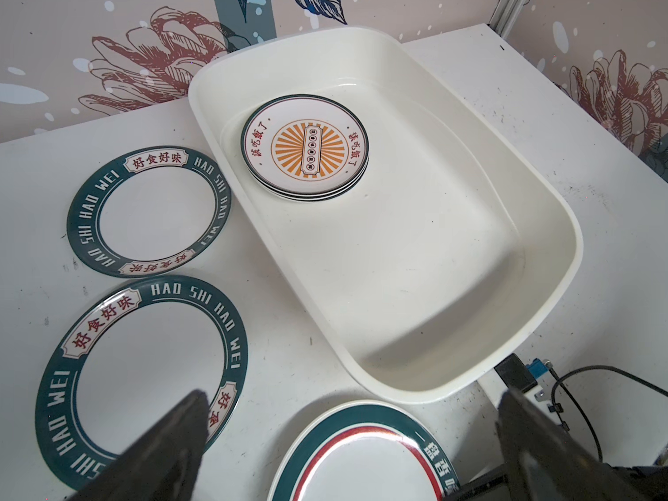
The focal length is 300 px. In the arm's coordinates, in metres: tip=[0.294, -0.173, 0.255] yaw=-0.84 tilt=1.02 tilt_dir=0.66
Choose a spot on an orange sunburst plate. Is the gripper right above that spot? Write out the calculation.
Orange sunburst plate: pixel (305, 150)
Going straight down, the gripper lands at: (319, 421)
Error right in the image ≈ -0.037 m
Error up in the image ≈ 0.319 m
Image right, in the arm's axes = (cos(yaw), sin(yaw)) = (cos(-0.84), sin(-0.84)) = (0.667, -0.745)
Image up, in the arm's axes = (-sin(yaw), cos(yaw)) = (0.745, 0.667)
Move = error right * image right + error up * image up = -0.037 * (0.667, -0.745) + 0.319 * (0.745, 0.667) = (0.213, 0.240) m
Goal = tip + move = (0.294, -0.173) + (0.213, 0.240) = (0.507, 0.067) m
Length of the move = sqrt(0.213^2 + 0.240^2) = 0.321 m
Lined up (within 0.02 m)? 0.321 >= 0.02, so no
